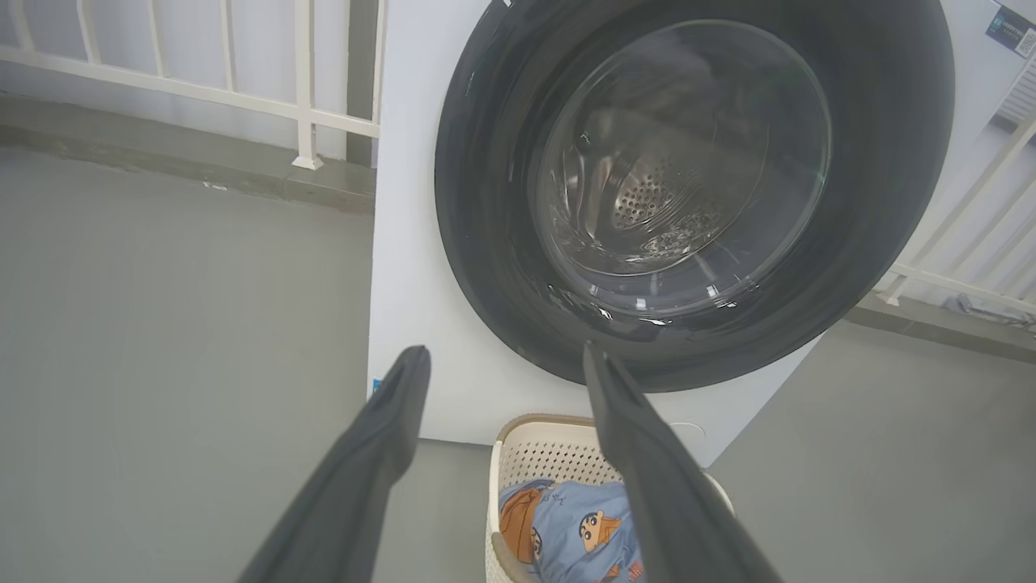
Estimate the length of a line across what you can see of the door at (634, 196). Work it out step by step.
Physical size ~ 45.4 cm
Opposite edges: (435, 196), (929, 196)
Apparent size = 929 - 435 = 494 px
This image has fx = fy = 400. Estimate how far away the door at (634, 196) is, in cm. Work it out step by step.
Distance = focal length * physical size / apparent size = 400 * 45.4 / 494 = 36.8 cm
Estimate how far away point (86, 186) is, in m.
0.910
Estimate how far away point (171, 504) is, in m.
0.430
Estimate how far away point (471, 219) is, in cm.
36.9
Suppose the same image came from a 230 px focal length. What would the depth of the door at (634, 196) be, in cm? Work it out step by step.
Distance = focal length * physical size / apparent size = 230 * 45.4 / 494 = 21.1 cm
